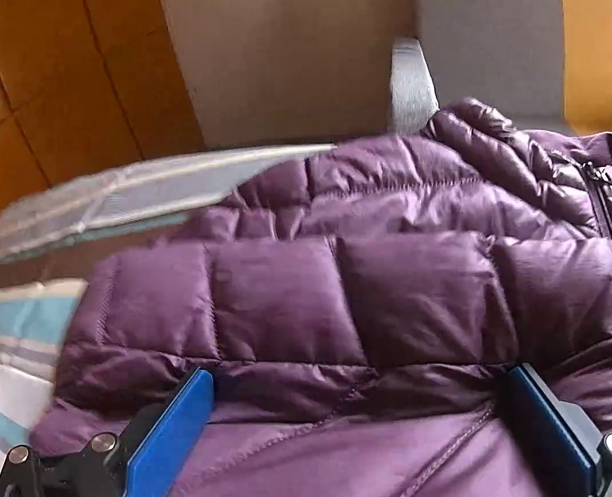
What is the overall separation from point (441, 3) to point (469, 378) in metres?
0.891

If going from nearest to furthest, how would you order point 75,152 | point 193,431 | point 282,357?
point 193,431 → point 282,357 → point 75,152

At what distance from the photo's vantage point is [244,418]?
4.45 inches

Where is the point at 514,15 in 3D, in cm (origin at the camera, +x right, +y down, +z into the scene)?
(47.3, -58.1, 60.8)

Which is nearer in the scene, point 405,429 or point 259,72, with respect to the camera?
point 405,429

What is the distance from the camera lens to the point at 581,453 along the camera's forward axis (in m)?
0.053

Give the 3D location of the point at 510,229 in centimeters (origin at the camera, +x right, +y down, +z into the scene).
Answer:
(9.4, -1.0, 14.5)

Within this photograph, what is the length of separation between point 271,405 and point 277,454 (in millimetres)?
19

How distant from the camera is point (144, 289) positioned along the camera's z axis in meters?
0.143

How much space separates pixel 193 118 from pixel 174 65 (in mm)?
264

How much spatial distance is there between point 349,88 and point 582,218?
3.951 feet

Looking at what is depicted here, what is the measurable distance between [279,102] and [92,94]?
0.725 meters

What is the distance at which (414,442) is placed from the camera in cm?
9.2

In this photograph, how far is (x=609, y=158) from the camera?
17.4 centimetres

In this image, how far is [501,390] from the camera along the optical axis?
0.099 metres

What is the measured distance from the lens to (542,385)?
0.081m

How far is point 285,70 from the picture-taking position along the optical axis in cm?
122.6

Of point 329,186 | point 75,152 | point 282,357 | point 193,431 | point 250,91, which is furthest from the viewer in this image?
point 250,91

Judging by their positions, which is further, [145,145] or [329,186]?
[145,145]

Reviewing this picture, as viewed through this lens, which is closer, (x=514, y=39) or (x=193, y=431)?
(x=193, y=431)

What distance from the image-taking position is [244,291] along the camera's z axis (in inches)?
5.22

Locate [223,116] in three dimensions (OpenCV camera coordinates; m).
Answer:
(-0.368, -0.572, 1.448)

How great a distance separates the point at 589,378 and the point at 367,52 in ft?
4.075
